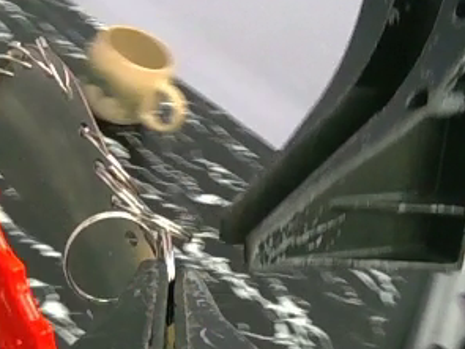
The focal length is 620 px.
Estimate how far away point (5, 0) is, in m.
0.815
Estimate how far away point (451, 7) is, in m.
0.209
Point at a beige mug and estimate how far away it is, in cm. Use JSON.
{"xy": [130, 87], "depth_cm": 66.0}
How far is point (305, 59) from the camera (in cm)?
81.0
